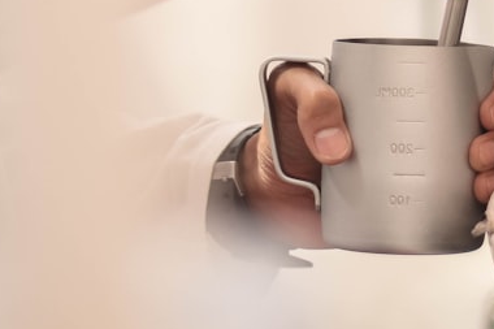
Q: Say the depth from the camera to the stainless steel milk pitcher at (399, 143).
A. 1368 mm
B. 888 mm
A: B
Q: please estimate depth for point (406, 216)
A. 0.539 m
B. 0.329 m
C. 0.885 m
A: C
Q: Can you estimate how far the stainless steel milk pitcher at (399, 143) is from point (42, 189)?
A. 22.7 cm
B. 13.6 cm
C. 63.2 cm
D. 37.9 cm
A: D
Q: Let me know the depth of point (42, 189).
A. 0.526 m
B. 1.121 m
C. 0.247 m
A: A
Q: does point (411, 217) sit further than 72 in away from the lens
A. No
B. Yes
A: A
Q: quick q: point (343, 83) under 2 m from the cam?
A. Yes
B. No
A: A
